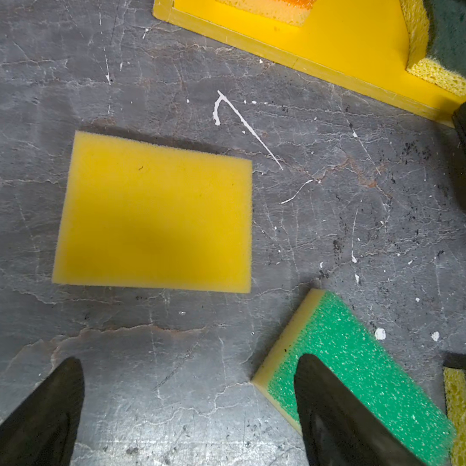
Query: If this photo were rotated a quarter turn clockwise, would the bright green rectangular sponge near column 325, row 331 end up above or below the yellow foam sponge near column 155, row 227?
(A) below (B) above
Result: (A)
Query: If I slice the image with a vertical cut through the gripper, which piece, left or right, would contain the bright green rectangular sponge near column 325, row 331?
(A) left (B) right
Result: (B)
